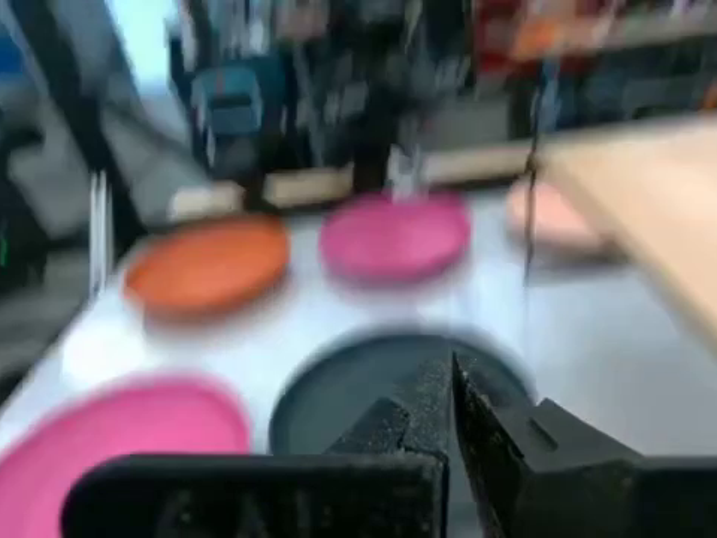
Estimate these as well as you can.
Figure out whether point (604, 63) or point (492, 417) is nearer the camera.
Point (492, 417), I think.
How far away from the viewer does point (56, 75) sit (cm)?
It's about 60 centimetres away.
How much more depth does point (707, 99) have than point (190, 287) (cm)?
181 centimetres farther.
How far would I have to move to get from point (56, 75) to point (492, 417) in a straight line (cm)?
It comes to 70 centimetres.
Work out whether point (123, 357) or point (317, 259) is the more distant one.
Point (317, 259), it's more distant.
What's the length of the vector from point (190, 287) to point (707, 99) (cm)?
287 centimetres or so.
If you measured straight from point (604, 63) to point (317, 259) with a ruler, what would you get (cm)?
I get 269 centimetres.
